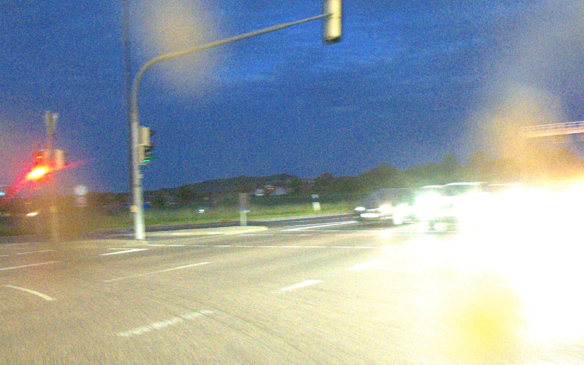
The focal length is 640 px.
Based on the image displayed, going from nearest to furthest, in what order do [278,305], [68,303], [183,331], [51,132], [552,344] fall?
[552,344]
[183,331]
[278,305]
[68,303]
[51,132]

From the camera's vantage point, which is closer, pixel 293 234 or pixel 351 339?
pixel 351 339

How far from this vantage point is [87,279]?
481 inches

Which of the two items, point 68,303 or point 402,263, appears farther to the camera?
point 402,263

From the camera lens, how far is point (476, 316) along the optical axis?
24.8 ft

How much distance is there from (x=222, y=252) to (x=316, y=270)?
173 inches

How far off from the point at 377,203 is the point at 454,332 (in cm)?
1926

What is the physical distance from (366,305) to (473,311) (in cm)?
143

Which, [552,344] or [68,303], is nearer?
[552,344]

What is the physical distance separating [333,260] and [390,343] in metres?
7.89

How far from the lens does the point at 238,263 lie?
1395cm

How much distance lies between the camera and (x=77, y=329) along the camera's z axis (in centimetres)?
767

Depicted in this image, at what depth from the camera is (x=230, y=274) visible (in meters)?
12.3

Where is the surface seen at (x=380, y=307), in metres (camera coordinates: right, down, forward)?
(1.17, 1.56, 8.39)

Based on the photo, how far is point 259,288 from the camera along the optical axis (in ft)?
34.3

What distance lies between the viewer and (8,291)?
36.4ft

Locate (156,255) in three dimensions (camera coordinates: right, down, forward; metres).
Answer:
(-3.37, 1.73, 16.11)

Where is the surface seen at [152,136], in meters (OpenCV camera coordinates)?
(-4.44, -1.41, 20.71)

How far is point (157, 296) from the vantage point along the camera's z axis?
9.94m

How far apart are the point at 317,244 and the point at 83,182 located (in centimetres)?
2336

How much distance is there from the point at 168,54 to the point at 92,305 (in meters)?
12.0

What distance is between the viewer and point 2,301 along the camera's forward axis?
9.99m

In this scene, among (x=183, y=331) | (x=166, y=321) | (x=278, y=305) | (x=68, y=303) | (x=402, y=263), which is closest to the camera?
(x=183, y=331)
